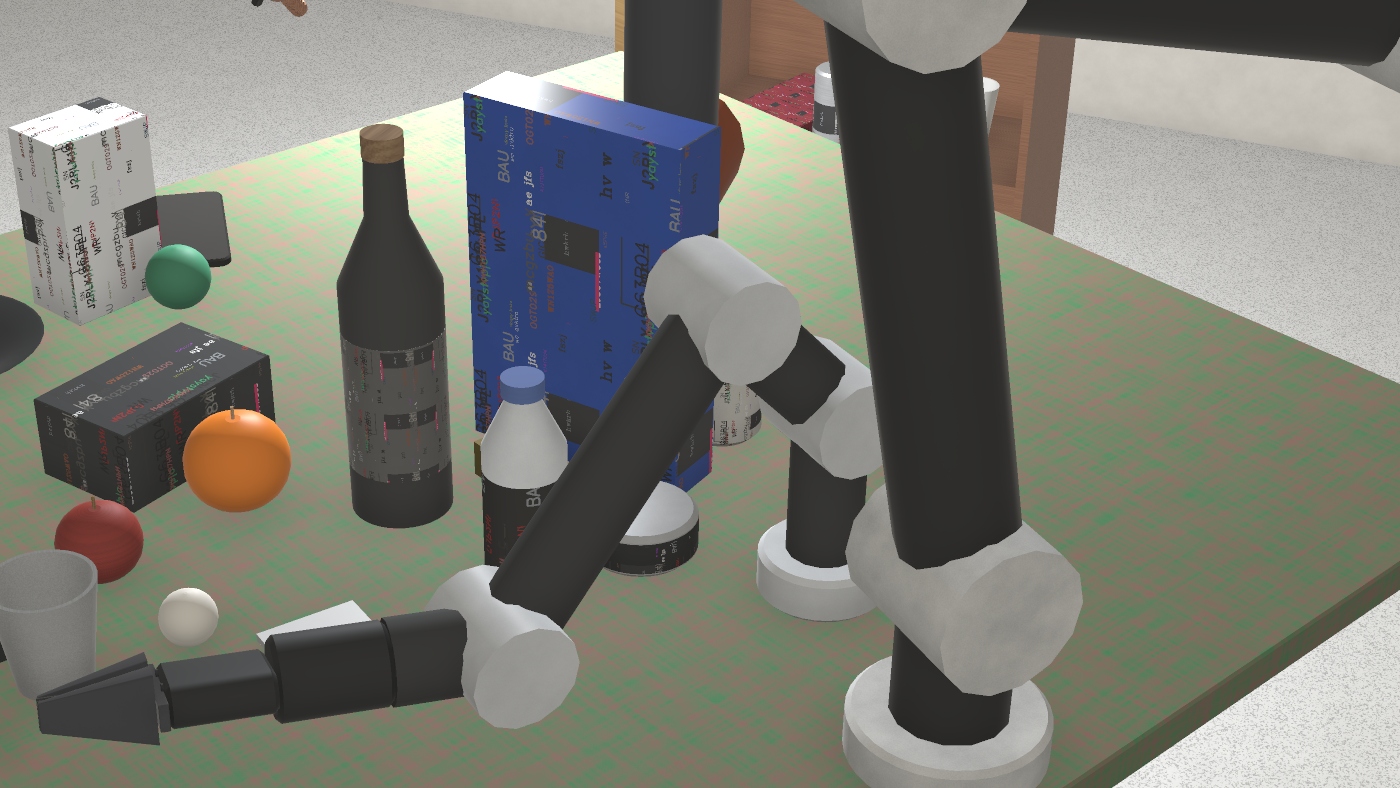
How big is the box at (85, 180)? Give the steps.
Actual size ≈ 18.3 cm
Endpoints: (74, 105), (106, 314)
Size in the image = √((106 - 74)² + (314 - 105)²) = 211 px
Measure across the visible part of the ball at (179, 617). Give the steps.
Actual size ≈ 3.9 cm
Endpoints: (158, 617), (217, 617)
Size in the image = 217 - 158 = 59 px
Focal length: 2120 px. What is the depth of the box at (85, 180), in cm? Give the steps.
Distance from the camera = focal length · actual size / size in the image = 2120 · 18.3 / 211 = 183.9 cm
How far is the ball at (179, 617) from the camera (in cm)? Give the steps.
Distance from the camera = focal length · actual size / size in the image = 2120 · 3.9 / 59 = 140.1 cm
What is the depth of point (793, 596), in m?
1.478
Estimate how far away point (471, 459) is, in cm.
166.5
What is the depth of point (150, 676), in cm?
121.9
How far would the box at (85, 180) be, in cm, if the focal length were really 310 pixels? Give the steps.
Distance from the camera = focal length · actual size / size in the image = 310 · 18.3 / 211 = 26.9 cm
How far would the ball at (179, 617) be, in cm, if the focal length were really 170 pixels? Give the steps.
Distance from the camera = focal length · actual size / size in the image = 170 · 3.9 / 59 = 11.2 cm
